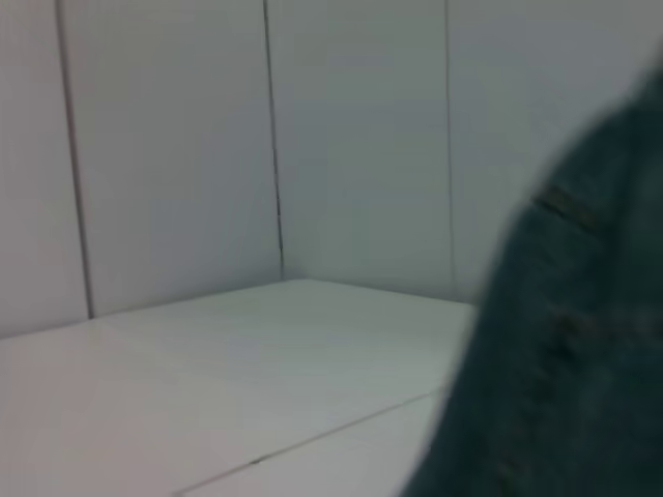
How far does the surface at (240, 396) lie from the point of view of this shot? Answer: Approx. 56.8 centimetres
Q: distance between the surface at (437, 258) and the surface at (240, 396)? Answer: Approx. 47.2 centimetres
Compute the depth of the surface at (447, 214) in camera coordinates. Answer: Approx. 93.2 centimetres
